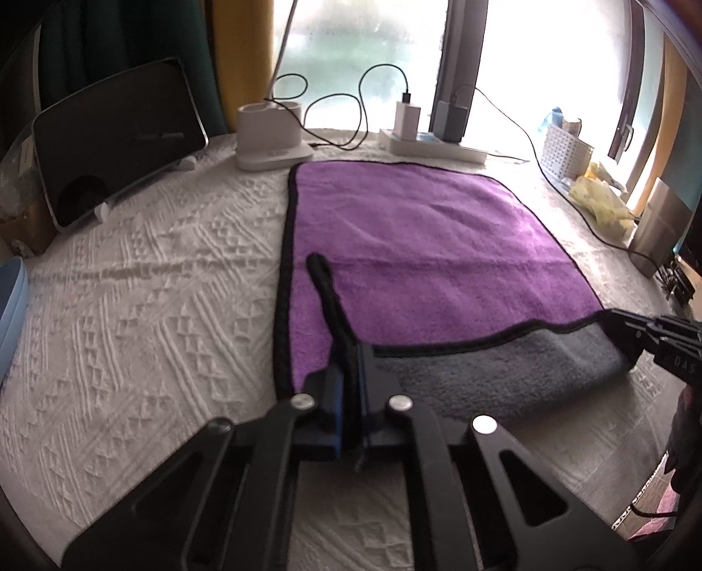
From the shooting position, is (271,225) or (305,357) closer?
(305,357)

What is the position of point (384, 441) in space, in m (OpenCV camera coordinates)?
(0.010, 0.043, 0.065)

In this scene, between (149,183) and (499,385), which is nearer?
(499,385)

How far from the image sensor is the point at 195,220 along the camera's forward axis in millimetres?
216

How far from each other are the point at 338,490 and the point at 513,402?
0.093 metres

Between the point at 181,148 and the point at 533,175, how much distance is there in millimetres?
608

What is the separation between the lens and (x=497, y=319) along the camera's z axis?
0.160 meters

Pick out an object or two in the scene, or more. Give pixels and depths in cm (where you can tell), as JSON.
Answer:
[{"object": "grey band", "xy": [492, 369]}, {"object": "purple towel", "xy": [421, 237], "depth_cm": 21.5}, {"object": "stand", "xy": [114, 140]}]

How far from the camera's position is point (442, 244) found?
0.691 feet

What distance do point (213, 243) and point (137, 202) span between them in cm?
16.2

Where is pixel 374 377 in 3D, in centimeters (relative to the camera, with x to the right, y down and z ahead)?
(0.9, 3.3, 9.2)

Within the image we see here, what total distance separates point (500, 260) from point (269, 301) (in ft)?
0.612

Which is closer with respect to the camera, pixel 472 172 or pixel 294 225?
pixel 294 225

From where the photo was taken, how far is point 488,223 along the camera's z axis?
0.244 meters

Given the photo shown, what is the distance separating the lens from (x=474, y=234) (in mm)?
228

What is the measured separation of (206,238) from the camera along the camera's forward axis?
7.88 inches

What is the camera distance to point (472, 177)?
0.324 m

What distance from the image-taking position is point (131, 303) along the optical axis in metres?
0.146
